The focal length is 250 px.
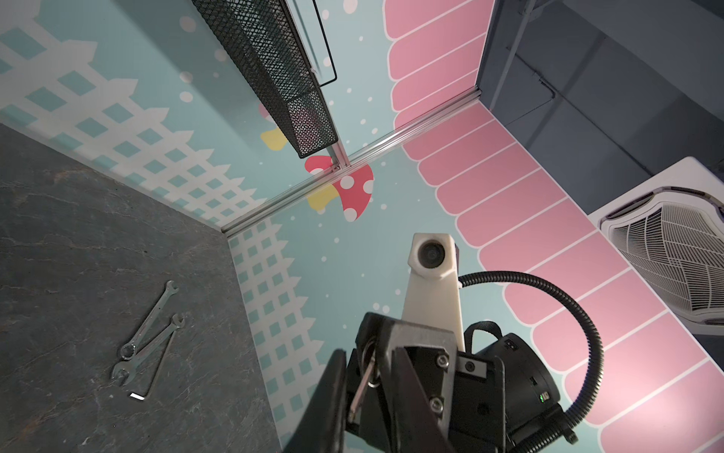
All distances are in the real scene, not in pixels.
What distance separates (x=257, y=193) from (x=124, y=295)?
0.421 m

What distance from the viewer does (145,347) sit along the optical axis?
0.387m

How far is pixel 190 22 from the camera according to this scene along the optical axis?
401 mm

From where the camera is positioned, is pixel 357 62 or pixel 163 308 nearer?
pixel 163 308

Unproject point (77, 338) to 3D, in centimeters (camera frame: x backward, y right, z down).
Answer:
(-31.9, -36.6, 14.2)

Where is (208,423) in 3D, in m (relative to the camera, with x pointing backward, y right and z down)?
(-0.432, -0.271, 0.328)

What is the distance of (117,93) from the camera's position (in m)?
0.423

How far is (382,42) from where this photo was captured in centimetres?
58.3

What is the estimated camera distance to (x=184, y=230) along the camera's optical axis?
0.604 m

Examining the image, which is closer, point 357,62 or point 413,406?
point 413,406

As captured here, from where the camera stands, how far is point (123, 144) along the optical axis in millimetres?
488

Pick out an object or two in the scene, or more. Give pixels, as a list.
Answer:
- key [364, 383]

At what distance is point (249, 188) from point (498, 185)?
0.741 metres

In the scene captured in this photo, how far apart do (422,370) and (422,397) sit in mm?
87

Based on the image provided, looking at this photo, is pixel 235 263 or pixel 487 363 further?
pixel 235 263

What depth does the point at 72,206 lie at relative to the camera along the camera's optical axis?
38.8 cm

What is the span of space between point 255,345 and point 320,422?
0.763 metres

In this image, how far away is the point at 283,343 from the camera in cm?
69.6
